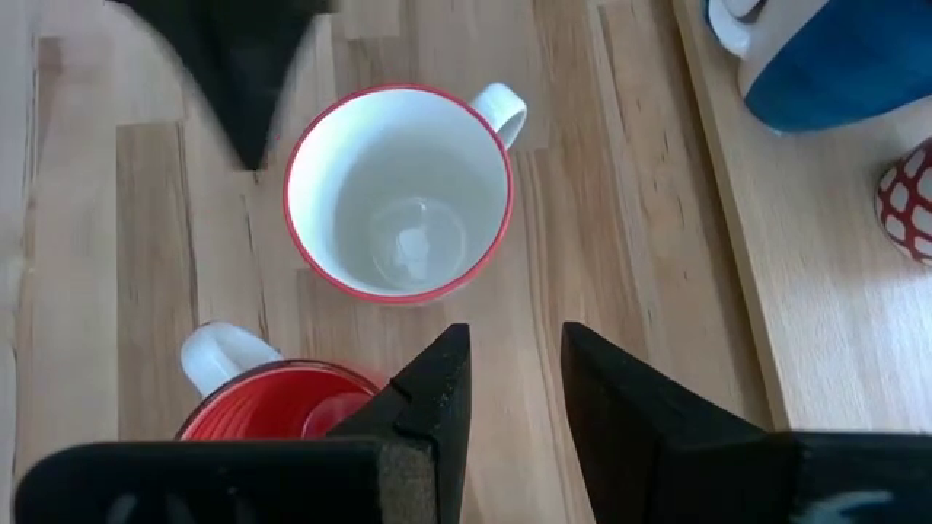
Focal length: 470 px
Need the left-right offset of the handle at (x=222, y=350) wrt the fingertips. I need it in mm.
left by 107 mm
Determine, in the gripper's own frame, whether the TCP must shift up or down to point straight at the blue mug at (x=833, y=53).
up
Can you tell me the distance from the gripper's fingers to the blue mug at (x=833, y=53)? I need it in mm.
185 mm
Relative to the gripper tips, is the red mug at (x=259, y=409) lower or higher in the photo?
lower
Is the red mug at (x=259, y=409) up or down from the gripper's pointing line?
down
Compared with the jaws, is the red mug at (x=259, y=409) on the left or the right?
left
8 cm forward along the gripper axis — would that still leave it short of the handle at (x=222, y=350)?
nope
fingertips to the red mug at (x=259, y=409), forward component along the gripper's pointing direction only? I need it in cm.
6.7 cm
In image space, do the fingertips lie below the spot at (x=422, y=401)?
nope
